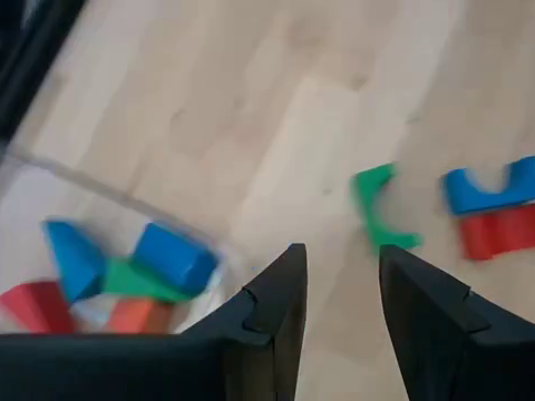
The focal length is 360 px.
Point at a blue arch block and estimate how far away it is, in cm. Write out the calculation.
Pixel: (78, 256)
Edges: (67, 222), (90, 296)
Size in pixels = sqrt((90 - 67)^2 + (296 - 222)^2) = 77 px
True size: about 5.8 cm
Depth = focal length * true size / size in pixels = 360 * 5.8 / 77 = 27.1 cm
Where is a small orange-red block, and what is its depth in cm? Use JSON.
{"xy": [33, 304], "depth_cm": 25.3}
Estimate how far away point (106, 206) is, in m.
0.29
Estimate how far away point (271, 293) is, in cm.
7.4
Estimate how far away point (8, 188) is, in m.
0.29
